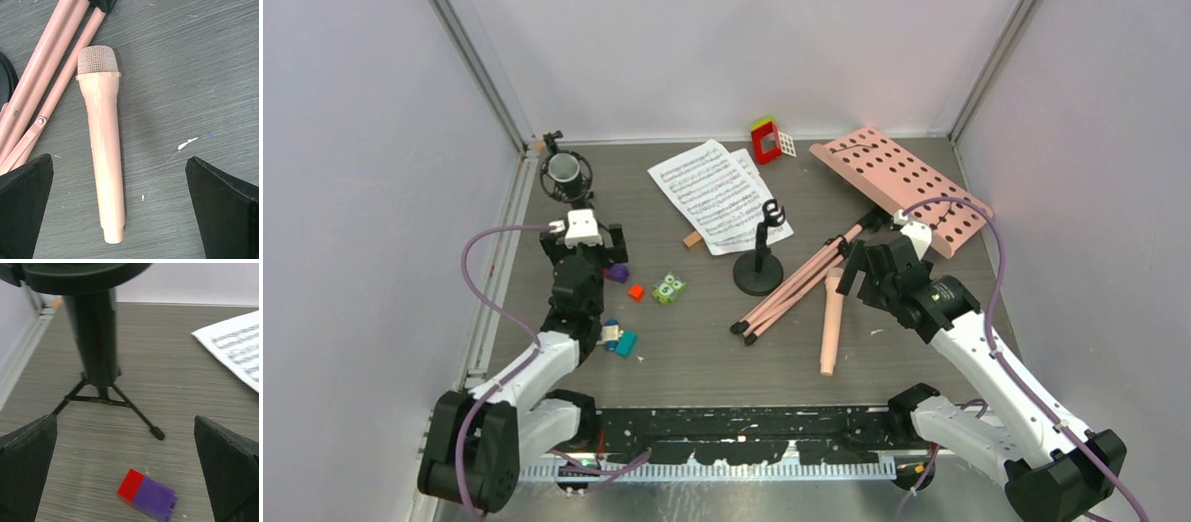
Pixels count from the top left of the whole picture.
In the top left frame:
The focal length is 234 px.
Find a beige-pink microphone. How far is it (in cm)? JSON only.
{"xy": [104, 135], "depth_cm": 26.0}
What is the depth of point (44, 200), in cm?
13.3
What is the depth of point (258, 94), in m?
0.261
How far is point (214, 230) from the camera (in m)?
0.103
